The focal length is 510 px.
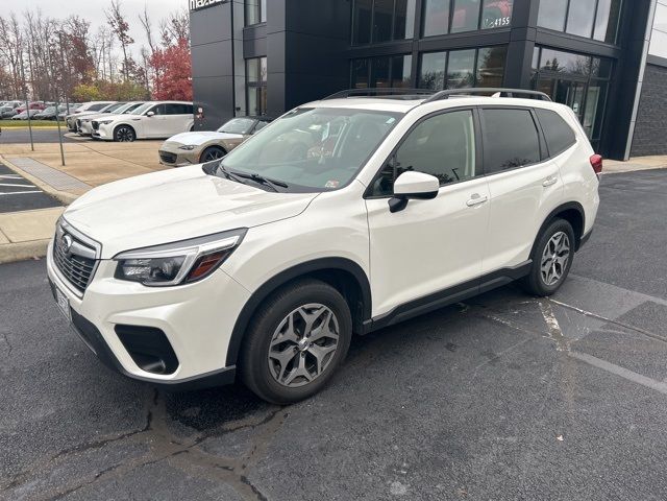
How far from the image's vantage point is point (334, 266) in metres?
3.00

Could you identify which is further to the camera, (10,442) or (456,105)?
(456,105)

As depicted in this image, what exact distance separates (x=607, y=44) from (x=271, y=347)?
18.0 meters

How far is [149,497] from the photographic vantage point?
2.34 meters

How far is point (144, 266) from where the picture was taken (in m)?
2.54

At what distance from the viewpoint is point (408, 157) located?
343 centimetres

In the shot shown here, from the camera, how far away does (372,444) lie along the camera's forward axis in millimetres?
2750

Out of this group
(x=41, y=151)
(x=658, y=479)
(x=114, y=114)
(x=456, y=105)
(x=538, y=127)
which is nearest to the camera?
(x=658, y=479)

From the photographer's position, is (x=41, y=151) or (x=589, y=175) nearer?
(x=589, y=175)

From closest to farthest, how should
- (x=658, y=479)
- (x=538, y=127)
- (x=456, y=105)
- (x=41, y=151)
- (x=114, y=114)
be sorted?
(x=658, y=479)
(x=456, y=105)
(x=538, y=127)
(x=41, y=151)
(x=114, y=114)

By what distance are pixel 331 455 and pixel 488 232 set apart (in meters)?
2.13

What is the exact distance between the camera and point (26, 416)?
114 inches

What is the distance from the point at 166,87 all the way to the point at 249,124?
25.1 meters

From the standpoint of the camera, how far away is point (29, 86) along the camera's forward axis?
67.6 metres

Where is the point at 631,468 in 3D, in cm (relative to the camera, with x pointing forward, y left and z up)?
(259, -152, -111)

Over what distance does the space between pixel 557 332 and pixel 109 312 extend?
3393mm

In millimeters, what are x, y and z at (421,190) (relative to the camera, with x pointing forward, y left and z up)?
(3078, -534, 363)

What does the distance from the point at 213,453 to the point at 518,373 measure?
2.11m

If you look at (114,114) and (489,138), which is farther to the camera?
(114,114)

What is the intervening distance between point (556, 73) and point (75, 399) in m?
15.8

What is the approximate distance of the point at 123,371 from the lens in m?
2.61

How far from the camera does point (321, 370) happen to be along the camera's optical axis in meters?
3.17

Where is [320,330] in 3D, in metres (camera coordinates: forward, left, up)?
(3.09, 0.08, -0.48)
